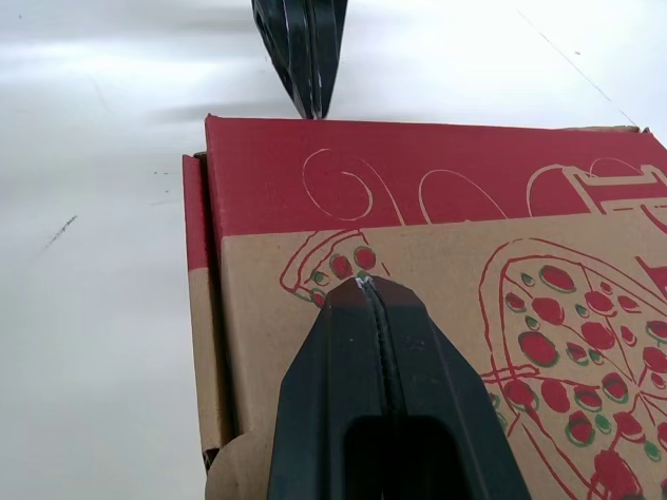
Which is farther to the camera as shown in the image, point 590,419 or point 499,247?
point 499,247

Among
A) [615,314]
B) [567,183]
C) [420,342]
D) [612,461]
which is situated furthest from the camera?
[567,183]

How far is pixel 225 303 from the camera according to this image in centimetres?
10.1

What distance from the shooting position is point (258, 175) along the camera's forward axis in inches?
4.89

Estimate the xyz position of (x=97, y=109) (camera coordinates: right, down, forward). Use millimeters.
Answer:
(-127, -76, 221)

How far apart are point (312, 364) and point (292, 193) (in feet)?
0.211

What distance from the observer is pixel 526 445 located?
0.096m

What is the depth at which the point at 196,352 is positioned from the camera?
3.77 inches

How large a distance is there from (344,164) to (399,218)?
0.086 feet

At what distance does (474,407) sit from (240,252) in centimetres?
6.9

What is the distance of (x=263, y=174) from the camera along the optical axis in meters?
0.125

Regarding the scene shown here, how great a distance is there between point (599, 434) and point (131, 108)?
0.247m

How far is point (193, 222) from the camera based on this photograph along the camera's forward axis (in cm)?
11.9

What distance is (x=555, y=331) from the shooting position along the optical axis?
0.118 meters

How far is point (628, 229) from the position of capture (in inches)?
6.04

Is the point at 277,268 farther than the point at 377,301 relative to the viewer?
Yes

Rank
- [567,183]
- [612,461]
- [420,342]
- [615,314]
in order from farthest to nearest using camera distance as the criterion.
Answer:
[567,183], [615,314], [612,461], [420,342]

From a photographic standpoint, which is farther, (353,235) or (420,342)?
(353,235)

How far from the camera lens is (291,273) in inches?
4.26

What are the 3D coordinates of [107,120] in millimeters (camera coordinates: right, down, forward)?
(-119, -68, 217)

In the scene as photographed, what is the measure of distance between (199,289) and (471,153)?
0.110m

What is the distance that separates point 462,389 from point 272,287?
0.182 ft

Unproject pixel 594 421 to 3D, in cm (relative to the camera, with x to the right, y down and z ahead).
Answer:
(6.6, 4.4, 10.4)
